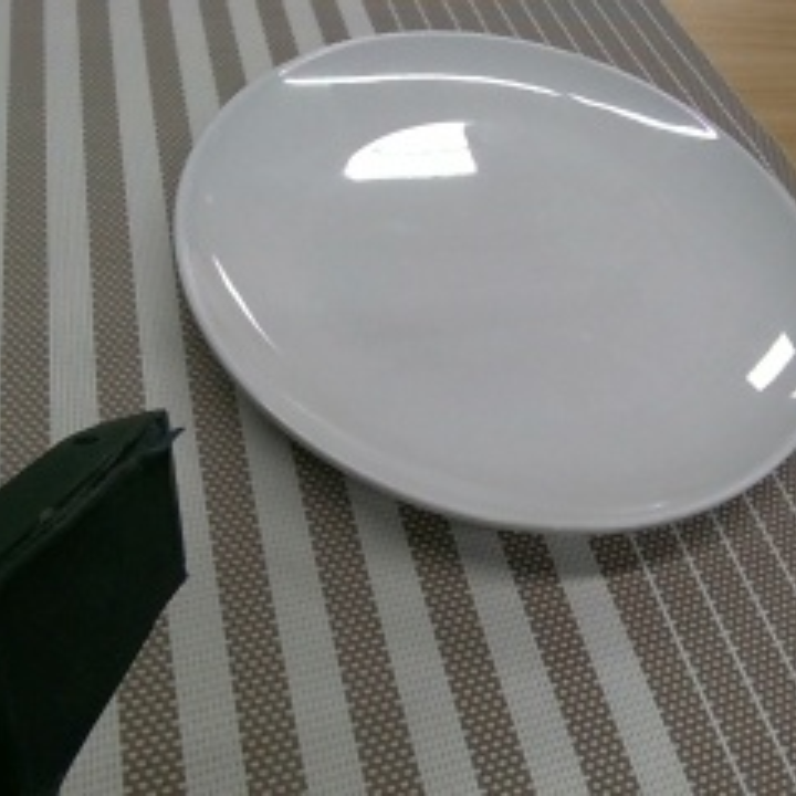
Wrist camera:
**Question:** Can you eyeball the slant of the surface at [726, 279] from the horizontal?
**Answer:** About 17°

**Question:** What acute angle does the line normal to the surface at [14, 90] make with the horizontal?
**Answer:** About 90°

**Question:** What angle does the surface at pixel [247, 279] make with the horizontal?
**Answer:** About 34°

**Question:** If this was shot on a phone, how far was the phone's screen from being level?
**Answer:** About 34°

